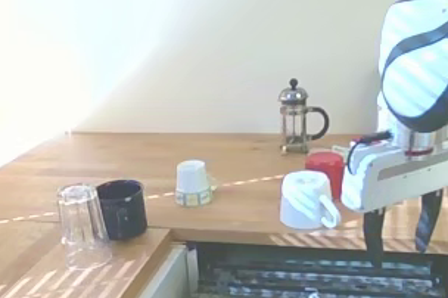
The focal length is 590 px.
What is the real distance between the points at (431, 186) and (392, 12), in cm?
23.8
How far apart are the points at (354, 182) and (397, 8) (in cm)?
21.0
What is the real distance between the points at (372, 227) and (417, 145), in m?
0.125
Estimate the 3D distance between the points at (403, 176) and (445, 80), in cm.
21.2
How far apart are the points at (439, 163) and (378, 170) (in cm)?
10.8
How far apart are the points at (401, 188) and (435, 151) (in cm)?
6.7
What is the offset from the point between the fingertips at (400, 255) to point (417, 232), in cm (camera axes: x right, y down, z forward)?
3.0, -3.3, 1.3
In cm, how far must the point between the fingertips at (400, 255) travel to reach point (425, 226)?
5.5
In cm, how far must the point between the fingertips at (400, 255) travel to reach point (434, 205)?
8.4
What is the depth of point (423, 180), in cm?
78.0
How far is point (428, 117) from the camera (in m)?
0.591
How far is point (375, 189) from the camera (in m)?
0.743
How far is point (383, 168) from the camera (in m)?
0.743
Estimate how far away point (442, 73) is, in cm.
56.6
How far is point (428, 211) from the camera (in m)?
0.820
